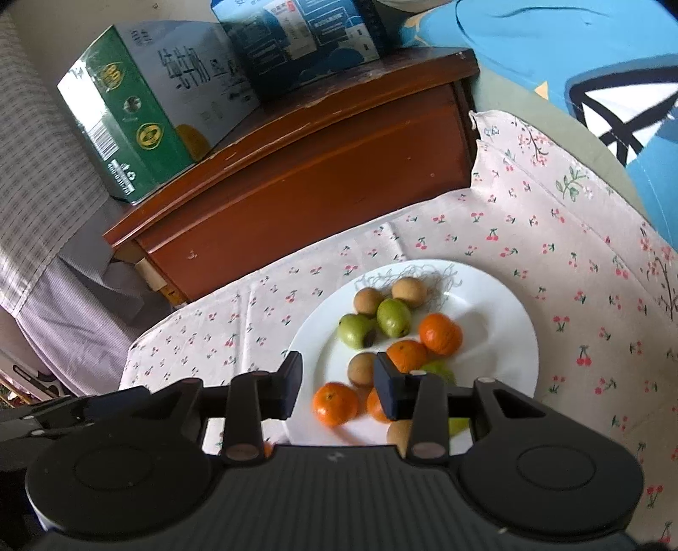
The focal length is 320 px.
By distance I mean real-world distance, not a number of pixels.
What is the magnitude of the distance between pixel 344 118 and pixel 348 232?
0.14 m

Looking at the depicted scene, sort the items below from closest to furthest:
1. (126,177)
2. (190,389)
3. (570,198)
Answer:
(190,389)
(570,198)
(126,177)

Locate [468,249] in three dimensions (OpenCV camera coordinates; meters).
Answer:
(0.132, -0.036, 0.293)

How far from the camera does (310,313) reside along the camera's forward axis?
0.32m

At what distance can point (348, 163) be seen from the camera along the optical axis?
0.33 m

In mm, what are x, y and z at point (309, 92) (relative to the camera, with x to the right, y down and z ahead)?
(-33, -244, 346)

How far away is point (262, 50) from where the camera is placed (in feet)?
1.39

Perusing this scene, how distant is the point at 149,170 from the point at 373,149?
25.1 cm

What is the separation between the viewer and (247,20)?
0.38m

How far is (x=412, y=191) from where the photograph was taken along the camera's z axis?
359 millimetres

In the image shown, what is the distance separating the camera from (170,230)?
35.4 centimetres

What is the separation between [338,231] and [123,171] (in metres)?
0.28

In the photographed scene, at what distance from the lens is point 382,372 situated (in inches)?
4.40

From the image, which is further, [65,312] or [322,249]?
[65,312]

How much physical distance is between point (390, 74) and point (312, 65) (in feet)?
0.84

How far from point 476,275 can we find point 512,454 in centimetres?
22.1

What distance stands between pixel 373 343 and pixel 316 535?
219 millimetres

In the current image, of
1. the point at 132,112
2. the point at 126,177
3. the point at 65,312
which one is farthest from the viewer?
the point at 65,312

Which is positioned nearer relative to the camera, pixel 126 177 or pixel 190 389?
pixel 190 389

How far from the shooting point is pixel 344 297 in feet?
0.99

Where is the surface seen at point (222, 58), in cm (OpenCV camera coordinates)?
(-18.4, -37.0, 39.4)

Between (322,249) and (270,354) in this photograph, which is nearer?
(270,354)

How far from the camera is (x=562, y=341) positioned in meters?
0.19
